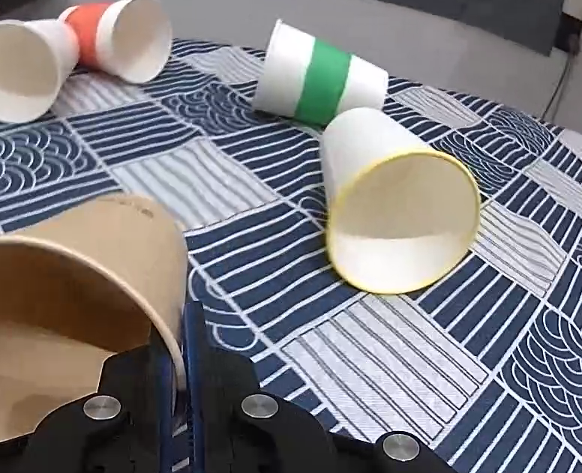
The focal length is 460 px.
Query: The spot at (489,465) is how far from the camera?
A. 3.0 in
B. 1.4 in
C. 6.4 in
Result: C.
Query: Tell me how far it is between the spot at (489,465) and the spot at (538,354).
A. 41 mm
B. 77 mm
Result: B.
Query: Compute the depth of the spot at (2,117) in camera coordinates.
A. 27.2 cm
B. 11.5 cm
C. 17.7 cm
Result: A.
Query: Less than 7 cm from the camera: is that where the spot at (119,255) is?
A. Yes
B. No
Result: B.
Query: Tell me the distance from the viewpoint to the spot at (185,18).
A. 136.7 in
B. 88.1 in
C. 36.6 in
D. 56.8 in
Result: C.
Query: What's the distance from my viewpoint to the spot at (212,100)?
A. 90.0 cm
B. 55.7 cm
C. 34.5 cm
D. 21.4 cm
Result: C.
